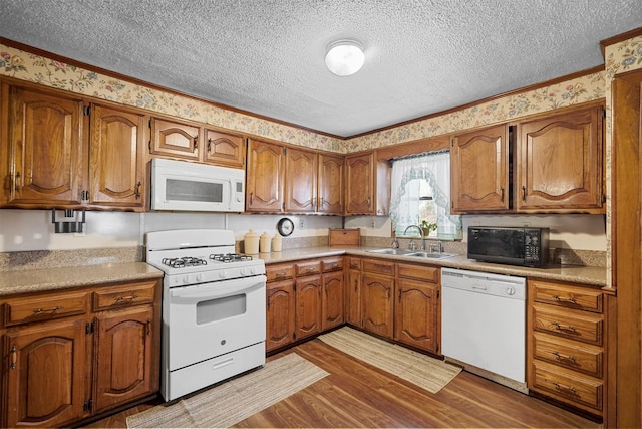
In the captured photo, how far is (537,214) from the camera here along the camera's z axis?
260 cm

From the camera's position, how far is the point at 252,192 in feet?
10.2

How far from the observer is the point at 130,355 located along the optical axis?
2.07 m

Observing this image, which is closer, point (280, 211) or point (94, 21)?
point (94, 21)

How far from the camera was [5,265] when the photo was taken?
211 centimetres

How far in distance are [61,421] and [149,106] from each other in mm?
2244

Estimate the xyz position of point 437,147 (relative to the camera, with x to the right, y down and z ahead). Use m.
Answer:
(1.22, -0.70, 3.19)

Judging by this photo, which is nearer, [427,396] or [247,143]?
[427,396]

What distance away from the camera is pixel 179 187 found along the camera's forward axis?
8.48ft

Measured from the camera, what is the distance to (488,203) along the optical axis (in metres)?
2.75

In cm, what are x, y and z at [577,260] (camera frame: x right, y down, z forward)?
(207, 37, 248)

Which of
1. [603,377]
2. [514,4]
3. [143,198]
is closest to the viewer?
[514,4]

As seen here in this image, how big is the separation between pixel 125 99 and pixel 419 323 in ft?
10.4

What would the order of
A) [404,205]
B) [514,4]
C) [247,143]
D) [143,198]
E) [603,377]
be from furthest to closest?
1. [404,205]
2. [247,143]
3. [143,198]
4. [603,377]
5. [514,4]

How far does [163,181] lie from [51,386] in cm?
148

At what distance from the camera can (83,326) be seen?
1893 mm

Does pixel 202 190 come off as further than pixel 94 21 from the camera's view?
Yes

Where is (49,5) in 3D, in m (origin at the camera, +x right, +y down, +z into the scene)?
(-1.43, -1.10, 1.61)

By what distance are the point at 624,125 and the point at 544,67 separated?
0.74 meters

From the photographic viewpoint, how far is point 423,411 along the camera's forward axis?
2.07 metres

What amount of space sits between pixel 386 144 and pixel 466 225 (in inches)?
52.0

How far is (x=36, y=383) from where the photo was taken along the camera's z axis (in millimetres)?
1748

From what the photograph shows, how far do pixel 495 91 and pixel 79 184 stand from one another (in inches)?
134
